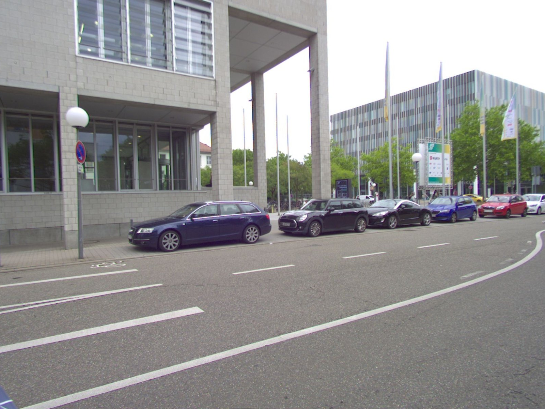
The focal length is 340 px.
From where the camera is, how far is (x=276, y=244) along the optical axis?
11.2m

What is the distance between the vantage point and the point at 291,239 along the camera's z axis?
40.5 feet

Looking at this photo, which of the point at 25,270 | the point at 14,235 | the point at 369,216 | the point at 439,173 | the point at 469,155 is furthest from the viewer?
the point at 469,155

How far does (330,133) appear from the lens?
53.9 feet

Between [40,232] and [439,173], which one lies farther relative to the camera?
[439,173]

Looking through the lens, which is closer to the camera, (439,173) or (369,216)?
(369,216)

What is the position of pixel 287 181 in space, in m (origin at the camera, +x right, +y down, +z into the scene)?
(1.83, -2.77, 42.45)

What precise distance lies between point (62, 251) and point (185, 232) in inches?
144

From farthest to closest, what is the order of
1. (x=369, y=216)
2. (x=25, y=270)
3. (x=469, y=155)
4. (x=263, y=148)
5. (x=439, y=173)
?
(x=469, y=155)
(x=439, y=173)
(x=263, y=148)
(x=369, y=216)
(x=25, y=270)

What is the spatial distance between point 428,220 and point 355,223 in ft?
17.2

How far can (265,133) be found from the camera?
68.9 ft

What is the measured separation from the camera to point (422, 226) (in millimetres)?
16723

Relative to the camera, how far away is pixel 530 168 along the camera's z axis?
128 feet

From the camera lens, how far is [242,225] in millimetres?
11156

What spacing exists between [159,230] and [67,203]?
17.3ft

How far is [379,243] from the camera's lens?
1079 centimetres

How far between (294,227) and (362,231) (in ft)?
10.6

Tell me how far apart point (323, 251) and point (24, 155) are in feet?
59.2

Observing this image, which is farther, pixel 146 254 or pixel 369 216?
pixel 369 216

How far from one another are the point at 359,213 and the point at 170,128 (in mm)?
9058

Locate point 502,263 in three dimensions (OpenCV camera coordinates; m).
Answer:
(4.71, 1.18, 7.35)

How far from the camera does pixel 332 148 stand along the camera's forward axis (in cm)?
1658

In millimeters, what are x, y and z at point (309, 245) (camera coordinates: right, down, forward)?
(1133, 1257, 10733)
